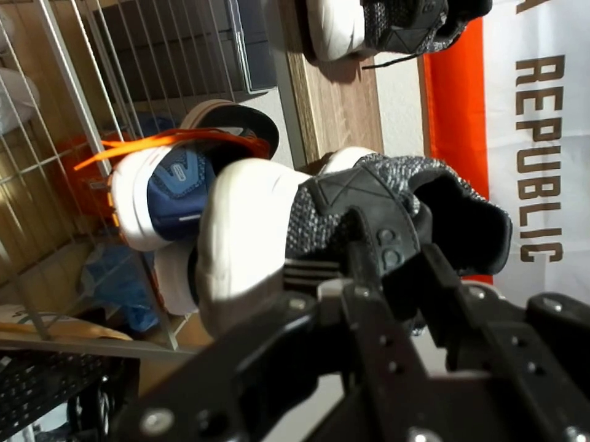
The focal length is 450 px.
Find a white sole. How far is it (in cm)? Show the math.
Pixel: (337, 23)
Edge pixels: (309, 30), (364, 30)
Apparent size = 364 − 309 = 55 px
Actual size ≈ 3.7 cm
Distance = focal length × actual size / apparent size = 450 × 3.7 / 55 = 30.3 cm
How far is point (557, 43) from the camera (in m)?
0.790
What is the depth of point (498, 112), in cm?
86.6
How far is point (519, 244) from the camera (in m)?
0.952
